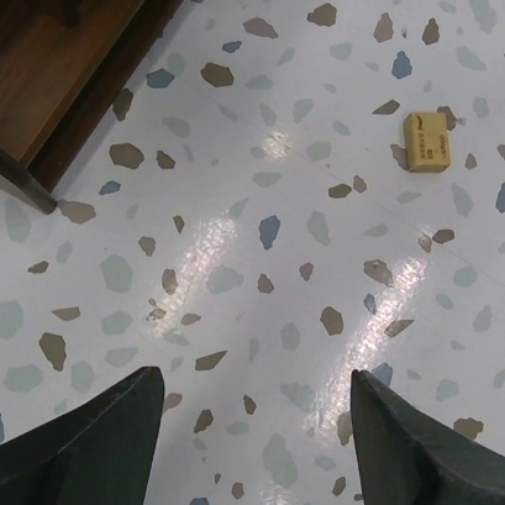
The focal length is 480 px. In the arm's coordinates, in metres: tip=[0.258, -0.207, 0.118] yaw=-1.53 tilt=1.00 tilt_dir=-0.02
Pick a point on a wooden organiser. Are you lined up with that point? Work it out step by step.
Wooden organiser: at (4, 85)
Spot straight below the gripper: (243, 377)
Gap right in the image ≈ -0.111 m
Gap up in the image ≈ 0.129 m
Image right, in the arm's axes = (cos(yaw), sin(yaw)) = (cos(-1.53), sin(-1.53)) = (0.041, -0.999)
Image up, in the arm's axes = (-sin(yaw), cos(yaw)) = (0.999, 0.041)
Move = gap right × image right + gap up × image up = -0.111 × (0.041, -0.999) + 0.129 × (0.999, 0.041) = (0.124, 0.116) m
Target = tip + move = (0.258, -0.207) + (0.124, 0.116) = (0.382, -0.091) m
Length of the move = √(0.124² + 0.116²) = 0.170 m
Lined up (within 0.02 m)? 0.170 ≥ 0.02, so no
